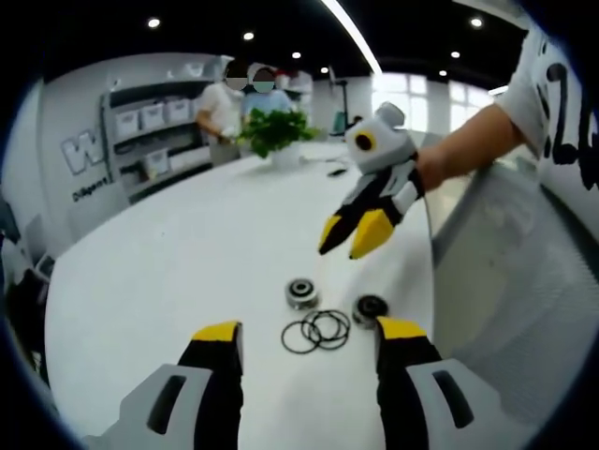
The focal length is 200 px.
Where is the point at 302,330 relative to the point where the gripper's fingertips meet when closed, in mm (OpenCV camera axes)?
(-6, 53, 88)

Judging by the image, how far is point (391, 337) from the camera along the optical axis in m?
0.080

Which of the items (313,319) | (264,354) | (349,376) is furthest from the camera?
(313,319)

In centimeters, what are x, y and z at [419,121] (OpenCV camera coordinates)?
(251.7, -238.3, 334.5)

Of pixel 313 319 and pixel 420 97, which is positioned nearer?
pixel 313 319

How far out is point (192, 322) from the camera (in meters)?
0.211

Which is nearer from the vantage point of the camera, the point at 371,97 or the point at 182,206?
the point at 182,206

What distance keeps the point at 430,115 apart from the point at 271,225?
182.95 inches

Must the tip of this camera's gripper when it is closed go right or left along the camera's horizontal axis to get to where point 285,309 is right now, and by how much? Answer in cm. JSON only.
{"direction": "left", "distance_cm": 2.7}

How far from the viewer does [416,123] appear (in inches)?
133.51

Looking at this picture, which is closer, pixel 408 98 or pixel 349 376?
pixel 349 376

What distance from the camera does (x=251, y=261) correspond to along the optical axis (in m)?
0.321

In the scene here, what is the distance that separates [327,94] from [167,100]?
3.305 meters

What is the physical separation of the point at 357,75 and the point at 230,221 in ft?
15.960

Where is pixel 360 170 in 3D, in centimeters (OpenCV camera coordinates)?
(7.6, -8.1, 25.3)

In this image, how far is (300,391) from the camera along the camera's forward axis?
0.462 feet

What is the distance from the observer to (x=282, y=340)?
19.3 centimetres

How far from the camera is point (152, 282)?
0.273 m

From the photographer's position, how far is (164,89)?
57.89 inches

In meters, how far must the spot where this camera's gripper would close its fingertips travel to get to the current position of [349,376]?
0.098

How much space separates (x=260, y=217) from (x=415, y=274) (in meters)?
0.354

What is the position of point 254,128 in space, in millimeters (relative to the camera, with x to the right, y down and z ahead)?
(-221, -444, 772)

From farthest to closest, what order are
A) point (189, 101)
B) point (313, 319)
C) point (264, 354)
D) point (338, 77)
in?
point (338, 77) > point (189, 101) > point (313, 319) > point (264, 354)

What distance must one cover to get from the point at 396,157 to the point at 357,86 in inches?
188.35

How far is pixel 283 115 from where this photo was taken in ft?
2.522

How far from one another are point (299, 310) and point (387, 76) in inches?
197.31

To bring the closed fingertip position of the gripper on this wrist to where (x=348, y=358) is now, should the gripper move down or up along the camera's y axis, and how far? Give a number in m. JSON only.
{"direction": "down", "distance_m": 0.071}
